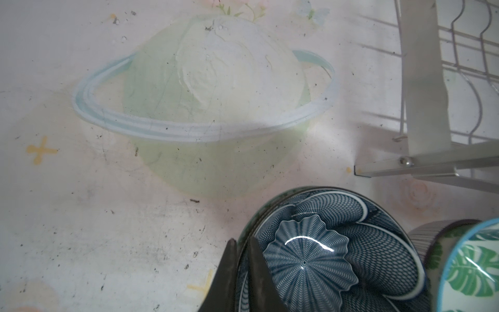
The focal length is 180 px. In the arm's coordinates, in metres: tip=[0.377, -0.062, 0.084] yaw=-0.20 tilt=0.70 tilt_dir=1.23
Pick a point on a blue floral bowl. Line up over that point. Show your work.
Blue floral bowl: at (354, 265)
Going straight down, the gripper lands at: (232, 227)
Gap right in the picture: about 0.080 m
Gap up in the picture: about -0.017 m
Picture right, in the arm's axes = (cos(yaw), sin(yaw)) = (cos(-0.20), sin(-0.20)) = (0.980, -0.199)
Picture up, in the arm's axes = (-sin(yaw), cos(yaw)) = (0.199, 0.980)
Move = gap right * picture right + gap up * picture up = 0.080 * (0.980, -0.199) + (-0.017) * (0.199, 0.980) = (0.075, -0.033) m
Goal = tip + move = (0.377, -0.062) + (0.075, -0.033) = (0.452, -0.095) m
Length of the move = sqrt(0.075^2 + (-0.033)^2) = 0.082 m
Lined up to begin with (within 0.02 m)? 0.082 >= 0.02, so no
